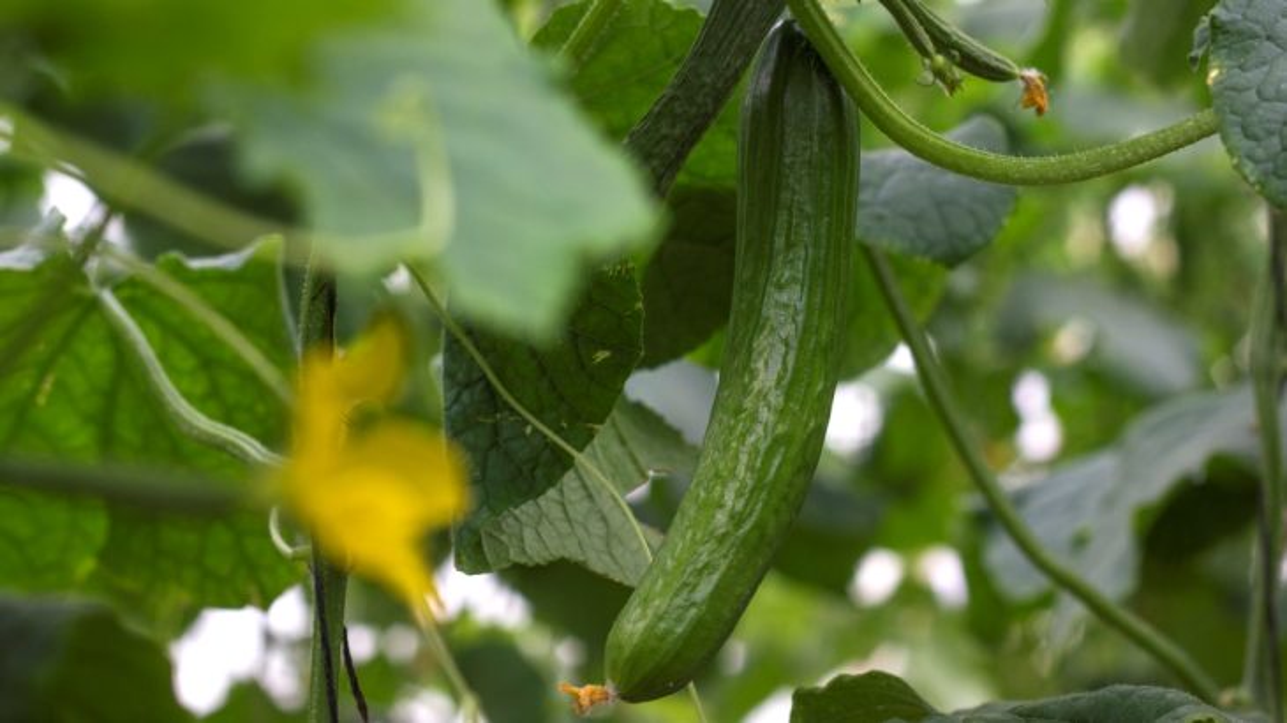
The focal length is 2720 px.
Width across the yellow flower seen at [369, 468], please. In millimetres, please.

Somewhere near 37 mm.

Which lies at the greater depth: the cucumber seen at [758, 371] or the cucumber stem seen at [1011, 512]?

The cucumber stem, it's more distant.

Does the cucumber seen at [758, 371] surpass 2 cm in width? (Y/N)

Y

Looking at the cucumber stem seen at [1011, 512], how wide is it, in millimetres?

It's about 8 mm across.

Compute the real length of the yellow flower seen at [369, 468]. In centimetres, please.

Approximately 6 cm.

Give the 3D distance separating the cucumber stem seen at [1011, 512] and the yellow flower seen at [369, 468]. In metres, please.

Around 0.56 m, point to point.

